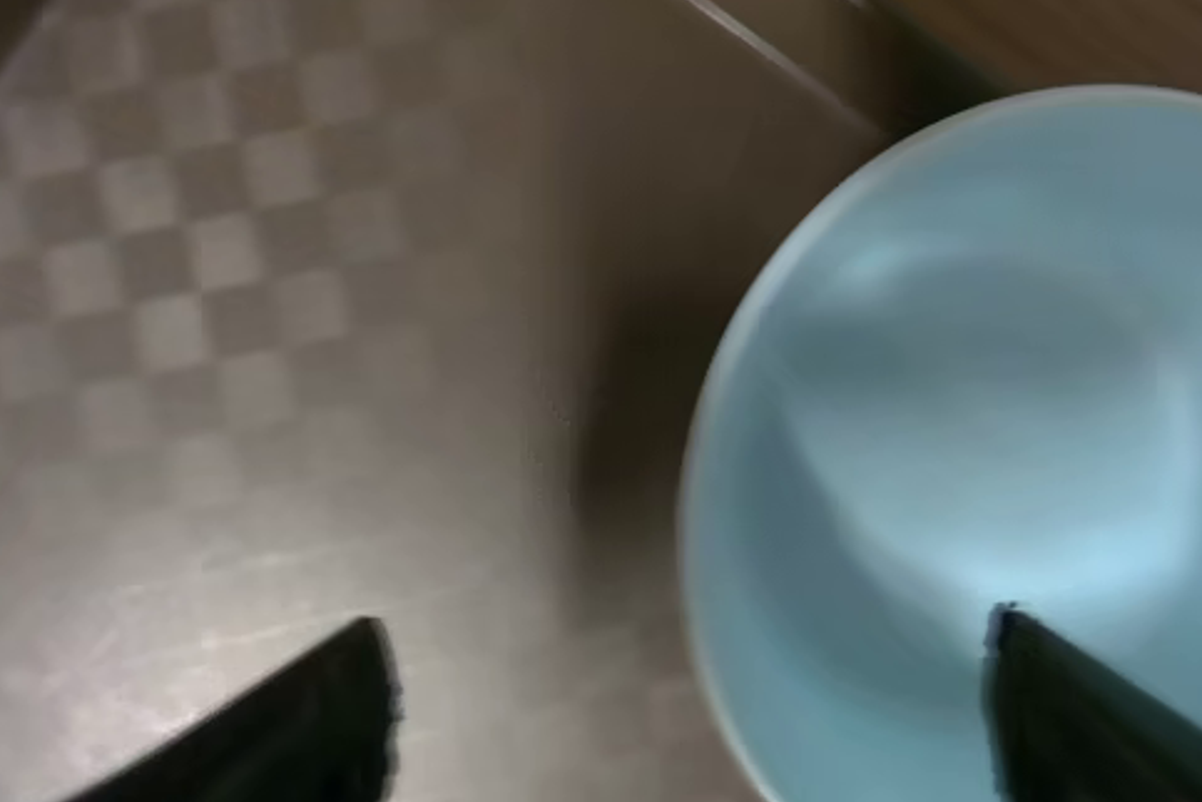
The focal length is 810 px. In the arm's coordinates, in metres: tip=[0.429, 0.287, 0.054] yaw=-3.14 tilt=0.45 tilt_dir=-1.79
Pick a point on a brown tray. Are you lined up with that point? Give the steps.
Brown tray: pixel (235, 322)
Spot straight below the gripper: (639, 576)
Offset right in the picture ≈ -0.074 m
Offset up in the picture ≈ 0.048 m
Picture right, in the arm's axes = (cos(yaw), sin(yaw)) = (cos(-3.14), sin(-3.14)) = (-1.000, -0.002)
Picture up, in the arm's axes = (-sin(yaw), cos(yaw)) = (0.002, -1.000)
Move = offset right × picture right + offset up × picture up = -0.074 × (-1.000, -0.002) + 0.048 × (0.002, -1.000) = (0.074, -0.048) m
Goal = tip + move = (0.429, 0.287) + (0.074, -0.048) = (0.503, 0.239) m
Length of the move = √(0.074² + (-0.048)²) = 0.088 m
Lined up (within 0.02 m)? 0.088 ≥ 0.02, so no
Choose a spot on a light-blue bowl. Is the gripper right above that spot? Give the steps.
Light-blue bowl: pixel (1053, 422)
Spot straight below the gripper: (639, 576)
Offset right in the picture ≈ 0.080 m
Offset up in the picture ≈ 0.030 m
Picture right, in the arm's axes = (cos(yaw), sin(yaw)) = (cos(-3.14), sin(-3.14)) = (-1.000, -0.002)
Picture up, in the arm's axes = (-sin(yaw), cos(yaw)) = (0.002, -1.000)
Move = offset right × picture right + offset up × picture up = 0.080 × (-1.000, -0.002) + 0.030 × (0.002, -1.000) = (-0.080, -0.030) m
Goal = tip + move = (0.429, 0.287) + (-0.080, -0.030) = (0.349, 0.257) m
Length of the move = √((-0.080)² + (-0.030)²) = 0.085 m
Lined up (within 0.02 m)? 0.085 ≥ 0.02, so no
